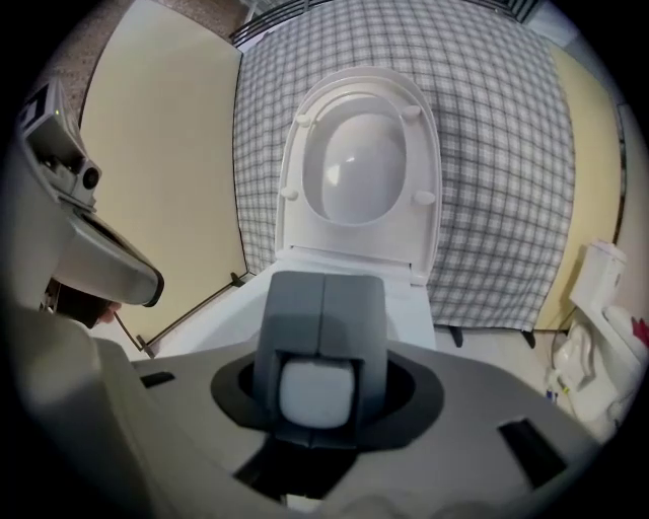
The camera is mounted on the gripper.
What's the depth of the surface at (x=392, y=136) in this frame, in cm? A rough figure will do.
Approximately 28cm.
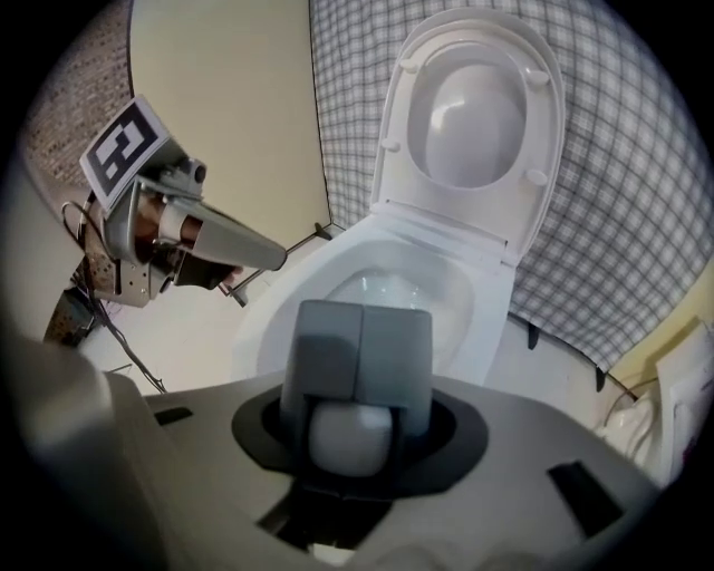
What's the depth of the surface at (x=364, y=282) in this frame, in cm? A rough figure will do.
Approximately 44cm.
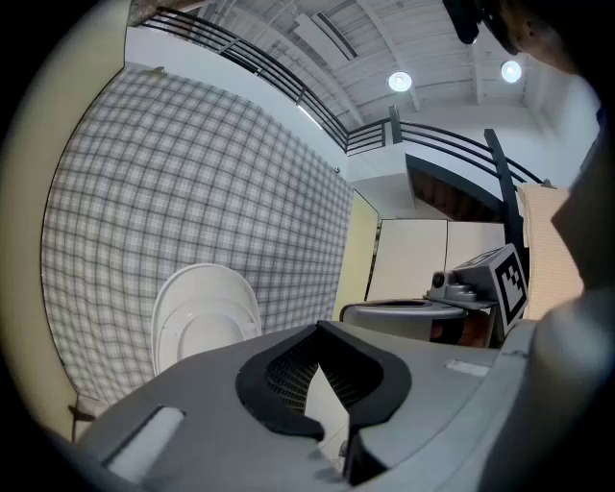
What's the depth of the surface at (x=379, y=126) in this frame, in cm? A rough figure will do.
Approximately 203cm.
